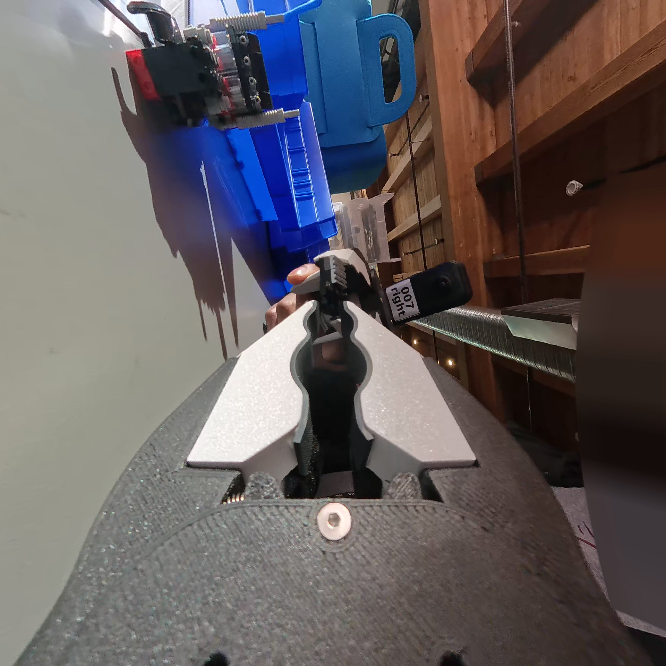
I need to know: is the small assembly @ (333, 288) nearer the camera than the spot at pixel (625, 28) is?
Yes.
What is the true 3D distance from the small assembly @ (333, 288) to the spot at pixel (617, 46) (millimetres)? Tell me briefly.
Just about 3592 millimetres.
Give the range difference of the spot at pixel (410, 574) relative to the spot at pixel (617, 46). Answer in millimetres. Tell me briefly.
Something like -2056 millimetres.
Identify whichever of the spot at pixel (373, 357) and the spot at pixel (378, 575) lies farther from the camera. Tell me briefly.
the spot at pixel (373, 357)
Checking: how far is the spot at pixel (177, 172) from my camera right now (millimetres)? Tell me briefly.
149 millimetres.
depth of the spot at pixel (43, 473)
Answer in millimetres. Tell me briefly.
Close to 58 millimetres.
